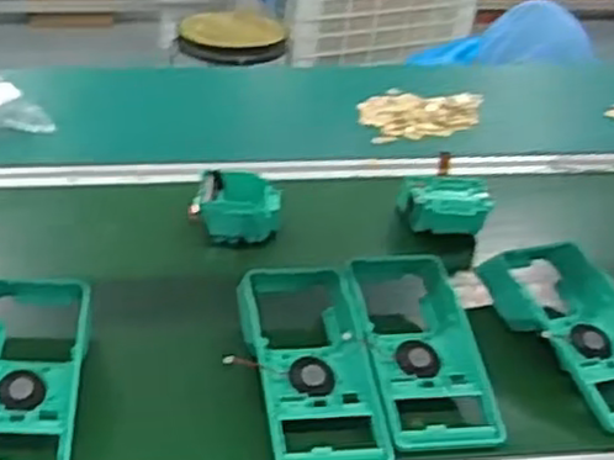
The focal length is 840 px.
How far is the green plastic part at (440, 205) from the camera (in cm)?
81.9
